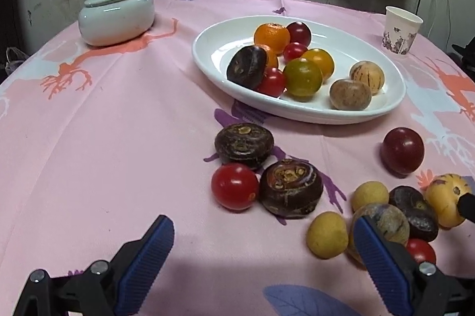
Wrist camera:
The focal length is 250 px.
To shift the view from the lidded pale ceramic jar toward the red tomato at (235, 186), should the camera pan right or left?
=> right
If this photo were rotated 360 degrees, which side would the dark red plum be on, left or right?
=> right
With a horizontal ruler's zero at the left edge of the photo, which has the smaller reading, the red tomato at (235, 186) or the lidded pale ceramic jar?
=> the lidded pale ceramic jar
A robot ignoring depth compares the image sizes of the lidded pale ceramic jar and the red tomato at (235, 186). Would it underestimate or overestimate the true size of the red tomato at (235, 186) relative to the lidded pale ceramic jar?
=> overestimate
For someone standing behind the camera and looking the same way, is the dark red plum to their right or left?
=> right
If the camera panned right, would the striped yellow melon's distance from the centre of the view grow?
=> no
